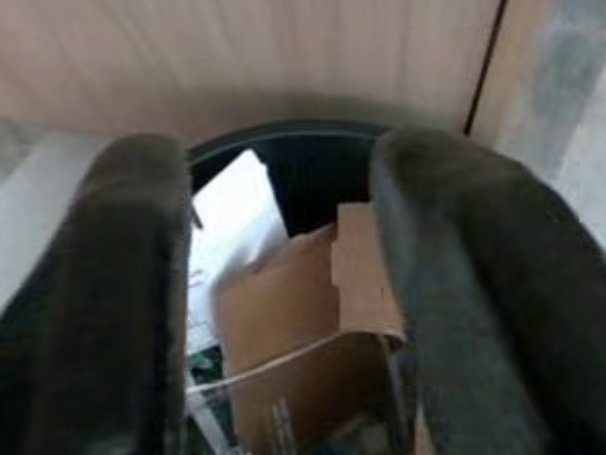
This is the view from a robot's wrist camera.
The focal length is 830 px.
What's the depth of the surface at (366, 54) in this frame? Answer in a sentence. The range from the camera to the surface at (366, 54) is 43.2 cm.
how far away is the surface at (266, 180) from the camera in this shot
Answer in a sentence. From the viewpoint of this photo, the surface at (266, 180) is 48.4 cm away.
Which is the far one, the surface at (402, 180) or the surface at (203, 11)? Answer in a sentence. In this photo, of the surface at (402, 180) and the surface at (203, 11), the more distant one is the surface at (203, 11).
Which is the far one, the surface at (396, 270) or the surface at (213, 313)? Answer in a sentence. Looking at the surface at (396, 270) and the surface at (213, 313), the one further back is the surface at (213, 313).
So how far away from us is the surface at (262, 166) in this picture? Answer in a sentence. Measured from the camera, the surface at (262, 166) is 47.8 cm away.
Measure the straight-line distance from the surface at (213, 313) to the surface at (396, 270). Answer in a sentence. A string stretched from the surface at (213, 313) to the surface at (396, 270) would measure 42.4 cm.
